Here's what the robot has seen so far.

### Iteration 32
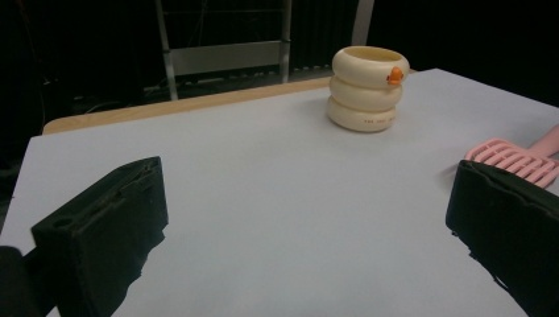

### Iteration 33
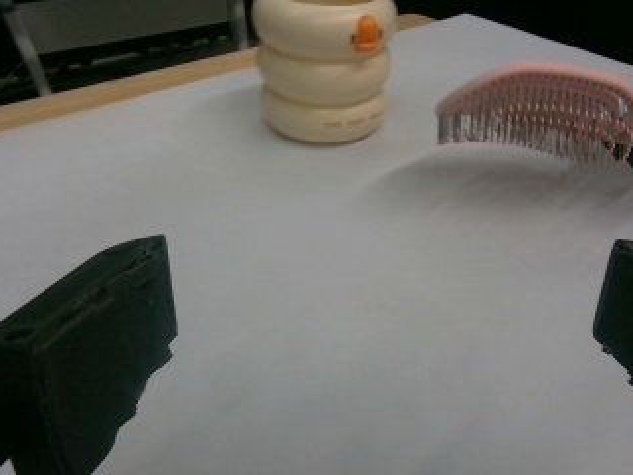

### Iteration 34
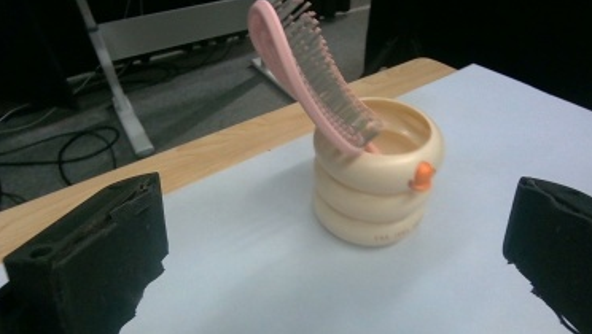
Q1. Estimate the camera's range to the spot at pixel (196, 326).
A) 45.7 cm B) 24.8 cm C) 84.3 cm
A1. B

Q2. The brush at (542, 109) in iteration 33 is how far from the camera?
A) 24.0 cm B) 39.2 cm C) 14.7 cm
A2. A

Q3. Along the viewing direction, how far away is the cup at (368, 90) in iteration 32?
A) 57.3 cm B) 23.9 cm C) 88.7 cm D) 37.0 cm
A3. D

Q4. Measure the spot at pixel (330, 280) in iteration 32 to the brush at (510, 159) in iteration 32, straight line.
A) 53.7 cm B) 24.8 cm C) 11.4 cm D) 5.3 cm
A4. B

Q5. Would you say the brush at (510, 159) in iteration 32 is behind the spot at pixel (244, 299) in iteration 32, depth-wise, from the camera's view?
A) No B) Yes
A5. B

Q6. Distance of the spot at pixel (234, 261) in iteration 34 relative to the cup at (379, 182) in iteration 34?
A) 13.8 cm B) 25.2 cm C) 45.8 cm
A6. A

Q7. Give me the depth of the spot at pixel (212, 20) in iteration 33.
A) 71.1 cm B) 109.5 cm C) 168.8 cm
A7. C

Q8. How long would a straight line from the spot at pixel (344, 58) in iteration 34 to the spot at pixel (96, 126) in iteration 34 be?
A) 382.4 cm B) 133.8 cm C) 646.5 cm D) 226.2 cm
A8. B

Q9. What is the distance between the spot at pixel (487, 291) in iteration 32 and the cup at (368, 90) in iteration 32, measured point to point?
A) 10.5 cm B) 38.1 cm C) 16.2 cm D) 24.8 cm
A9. D

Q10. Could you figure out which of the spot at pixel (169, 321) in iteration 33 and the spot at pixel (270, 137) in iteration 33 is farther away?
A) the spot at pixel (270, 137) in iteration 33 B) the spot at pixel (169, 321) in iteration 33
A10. A

